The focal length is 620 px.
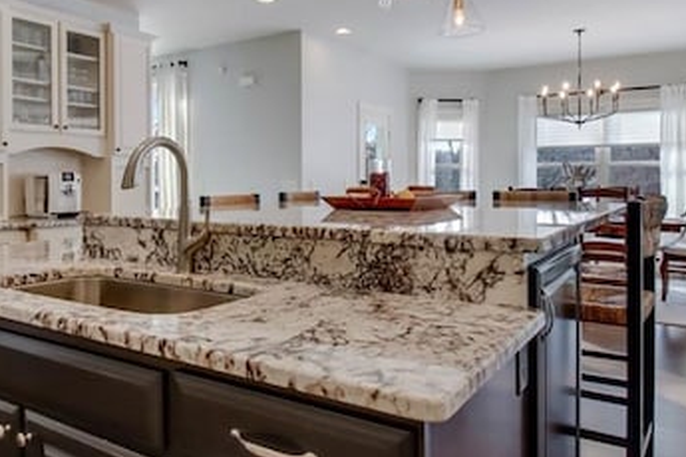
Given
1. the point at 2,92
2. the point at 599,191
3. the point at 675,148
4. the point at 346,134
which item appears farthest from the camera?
the point at 675,148

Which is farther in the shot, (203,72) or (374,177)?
(203,72)

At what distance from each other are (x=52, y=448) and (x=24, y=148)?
3211 millimetres

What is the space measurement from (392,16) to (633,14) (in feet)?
7.11

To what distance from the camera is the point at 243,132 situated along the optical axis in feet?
20.4

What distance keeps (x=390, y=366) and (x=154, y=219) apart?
1122 mm

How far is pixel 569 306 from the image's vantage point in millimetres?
1794

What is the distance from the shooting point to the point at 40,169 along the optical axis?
14.4 feet

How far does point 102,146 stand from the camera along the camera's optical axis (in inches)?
179

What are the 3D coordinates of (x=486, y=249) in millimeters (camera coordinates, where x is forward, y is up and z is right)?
(1395, -41, 297)

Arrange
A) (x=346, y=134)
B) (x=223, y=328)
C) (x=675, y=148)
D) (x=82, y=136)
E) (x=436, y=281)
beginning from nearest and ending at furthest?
(x=223, y=328), (x=436, y=281), (x=82, y=136), (x=346, y=134), (x=675, y=148)

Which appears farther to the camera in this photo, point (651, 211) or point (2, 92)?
point (2, 92)

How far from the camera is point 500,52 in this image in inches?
294

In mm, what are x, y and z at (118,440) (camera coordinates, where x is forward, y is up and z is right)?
(1165, -406, -434)

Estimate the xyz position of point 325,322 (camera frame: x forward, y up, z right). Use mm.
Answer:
(1222, -181, -41)

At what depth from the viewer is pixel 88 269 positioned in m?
1.80

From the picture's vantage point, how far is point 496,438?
1.22 m

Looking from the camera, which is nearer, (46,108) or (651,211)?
(651,211)

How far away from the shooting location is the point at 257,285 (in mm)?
1561

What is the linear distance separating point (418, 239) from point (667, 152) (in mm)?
7472

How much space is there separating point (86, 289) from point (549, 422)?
1.30 m

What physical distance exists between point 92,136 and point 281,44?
2.26 meters

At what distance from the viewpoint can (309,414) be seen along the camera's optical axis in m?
0.95
